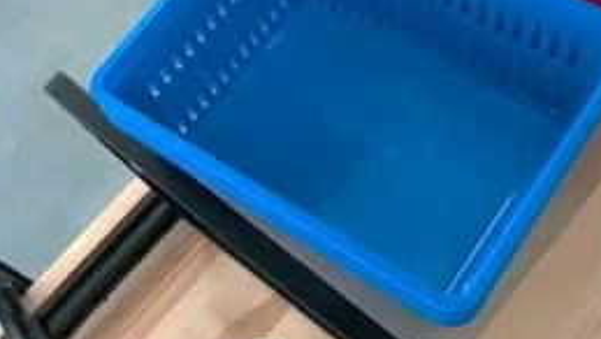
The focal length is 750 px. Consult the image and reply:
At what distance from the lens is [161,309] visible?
1.527ft

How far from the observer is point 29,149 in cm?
159.5

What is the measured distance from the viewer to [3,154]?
1.599m

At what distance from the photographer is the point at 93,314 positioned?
0.470m

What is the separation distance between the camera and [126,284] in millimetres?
476

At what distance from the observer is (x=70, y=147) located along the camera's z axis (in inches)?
62.21

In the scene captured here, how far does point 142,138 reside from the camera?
0.326 metres

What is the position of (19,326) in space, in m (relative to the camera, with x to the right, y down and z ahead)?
(-0.169, 0.094, 0.442)

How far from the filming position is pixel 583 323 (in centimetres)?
42.4

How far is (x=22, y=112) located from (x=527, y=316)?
143.1 centimetres

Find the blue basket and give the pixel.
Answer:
(370, 96)

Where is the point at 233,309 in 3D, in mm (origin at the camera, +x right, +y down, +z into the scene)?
(-42, 87, 459)
